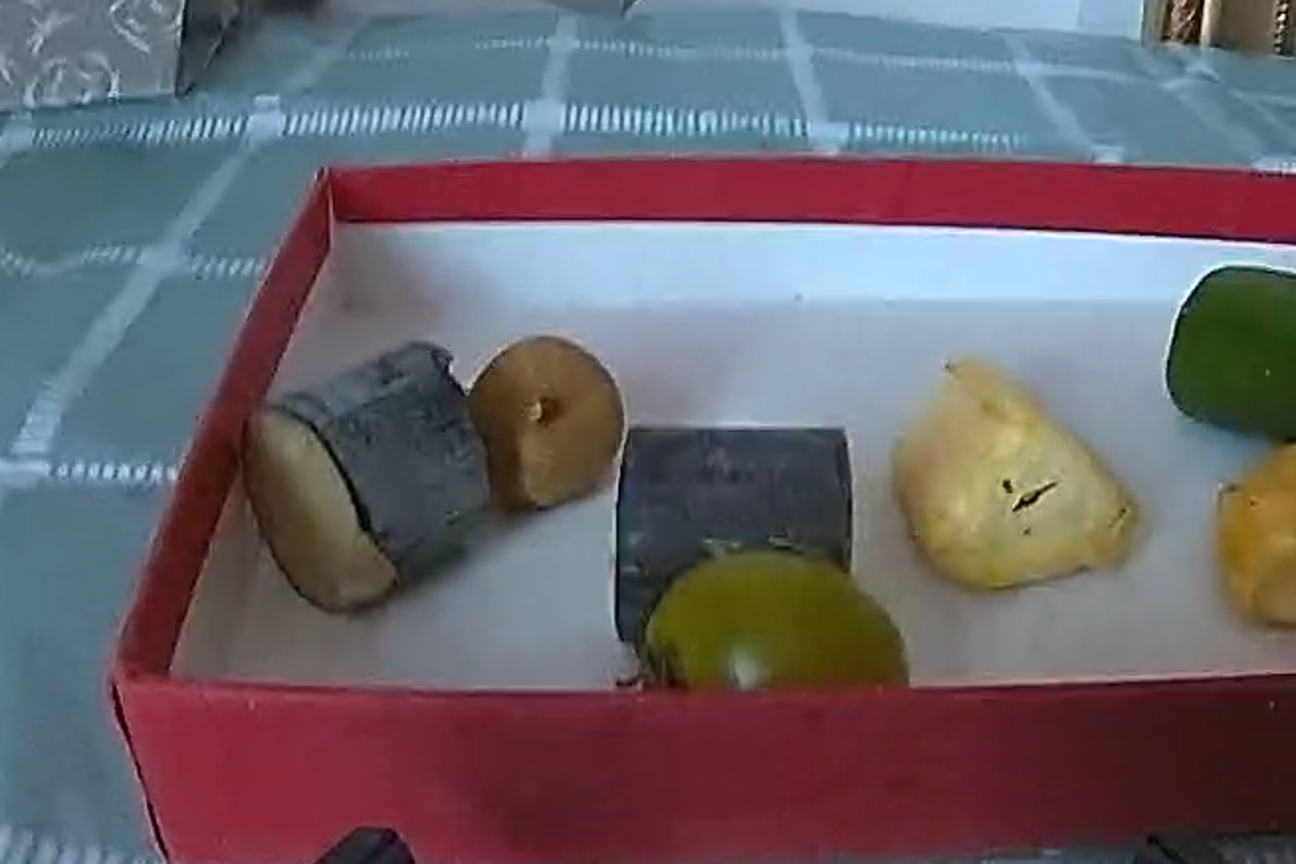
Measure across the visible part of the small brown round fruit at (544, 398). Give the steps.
Real span ~ 2.9 cm
Edges: (528, 337), (571, 498)
Span in pixels = sqrt((571 - 528)**2 + (498 - 337)**2) = 167 px
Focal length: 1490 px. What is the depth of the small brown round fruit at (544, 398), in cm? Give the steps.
Depth = focal length * real span / span in pixels = 1490 * 2.9 / 167 = 25.9 cm
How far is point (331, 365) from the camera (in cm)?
29.3
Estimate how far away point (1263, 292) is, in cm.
28.5
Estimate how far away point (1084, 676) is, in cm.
23.4
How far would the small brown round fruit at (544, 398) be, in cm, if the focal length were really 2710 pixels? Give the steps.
Depth = focal length * real span / span in pixels = 2710 * 2.9 / 167 = 47.1 cm
